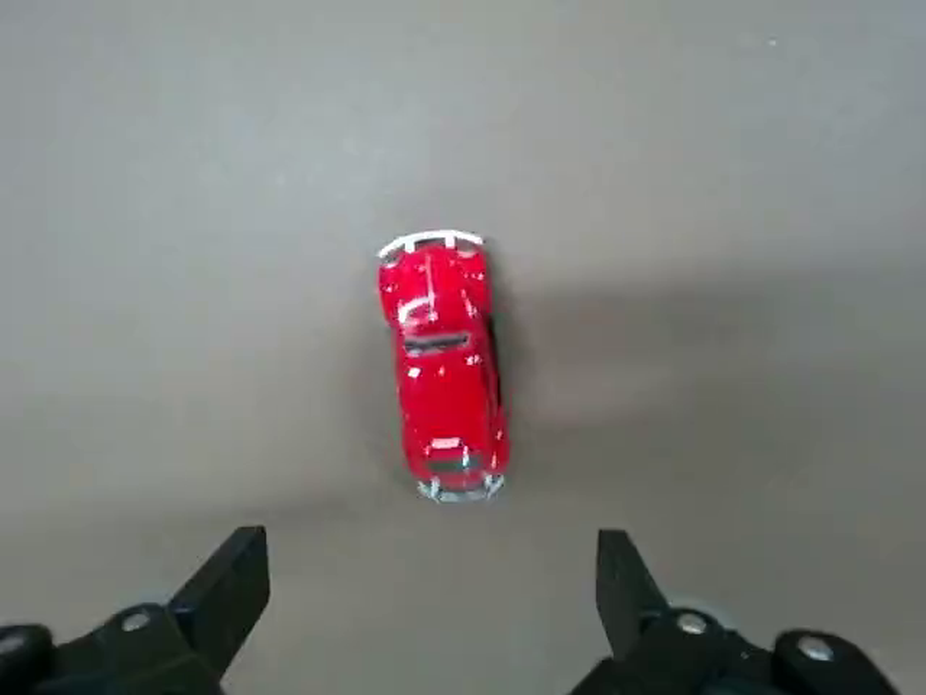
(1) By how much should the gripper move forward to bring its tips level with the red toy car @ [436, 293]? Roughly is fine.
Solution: about 6 centimetres
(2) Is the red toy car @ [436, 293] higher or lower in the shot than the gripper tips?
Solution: higher
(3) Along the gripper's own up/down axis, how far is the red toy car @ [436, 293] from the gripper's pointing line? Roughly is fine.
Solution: 7 centimetres up
